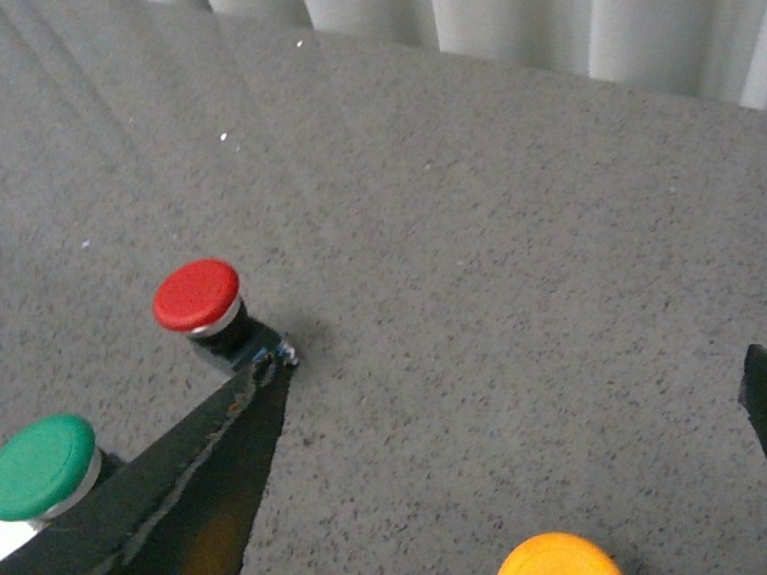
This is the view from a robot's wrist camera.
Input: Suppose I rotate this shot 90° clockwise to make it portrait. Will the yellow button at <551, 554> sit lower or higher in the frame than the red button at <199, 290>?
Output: Lower
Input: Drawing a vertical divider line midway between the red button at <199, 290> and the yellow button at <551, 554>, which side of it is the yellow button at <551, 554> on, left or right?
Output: Right
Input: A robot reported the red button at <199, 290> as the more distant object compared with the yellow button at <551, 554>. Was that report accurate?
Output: Yes
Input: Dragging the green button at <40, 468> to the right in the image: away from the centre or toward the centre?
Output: Toward the centre
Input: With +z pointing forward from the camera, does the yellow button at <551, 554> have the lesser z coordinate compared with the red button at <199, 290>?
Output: Yes
